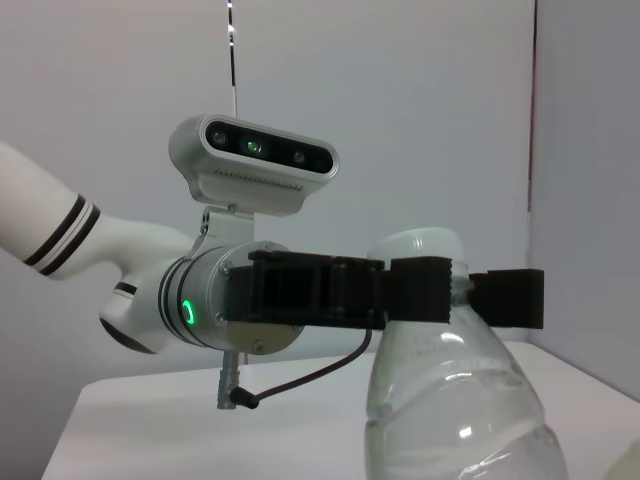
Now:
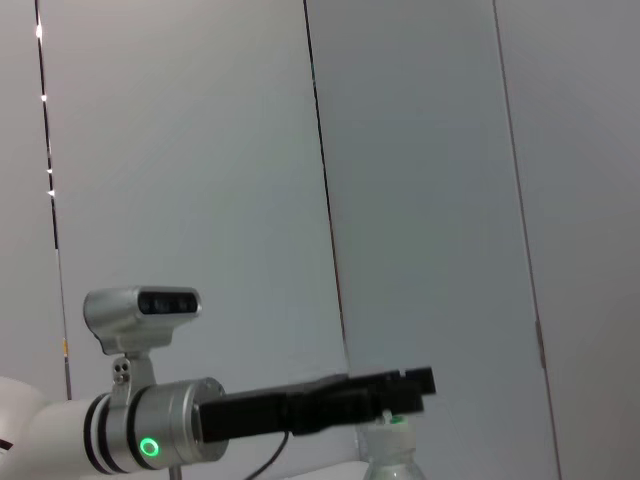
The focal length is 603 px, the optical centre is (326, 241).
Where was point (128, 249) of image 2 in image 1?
[303, 91]
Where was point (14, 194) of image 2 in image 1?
[193, 22]
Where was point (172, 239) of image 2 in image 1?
[349, 83]
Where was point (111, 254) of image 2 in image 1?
[286, 95]
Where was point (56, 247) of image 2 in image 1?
[233, 84]
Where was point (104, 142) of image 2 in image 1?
out of view
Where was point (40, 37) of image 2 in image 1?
out of view
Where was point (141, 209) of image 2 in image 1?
[319, 46]
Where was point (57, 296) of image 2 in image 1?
hidden
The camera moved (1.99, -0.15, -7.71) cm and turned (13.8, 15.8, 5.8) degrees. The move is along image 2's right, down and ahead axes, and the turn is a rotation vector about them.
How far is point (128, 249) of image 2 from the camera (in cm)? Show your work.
In image 1: (303, 91)
Lens distortion: small
Without the rotation = (303, 91) rotated by (-13.8, -15.8, -5.8) degrees = (125, 248)
Disparity in x = 125 − 128 = -3 px, too small to triangulate
Depth ≈ 81.8 cm
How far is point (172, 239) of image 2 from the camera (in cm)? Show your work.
In image 1: (349, 83)
Lens distortion: small
Without the rotation = (349, 83) rotated by (-13.8, -15.8, -5.8) degrees = (173, 237)
Disparity in y = 237 − 239 = -2 px, too small to triangulate
Depth ≈ 84.6 cm
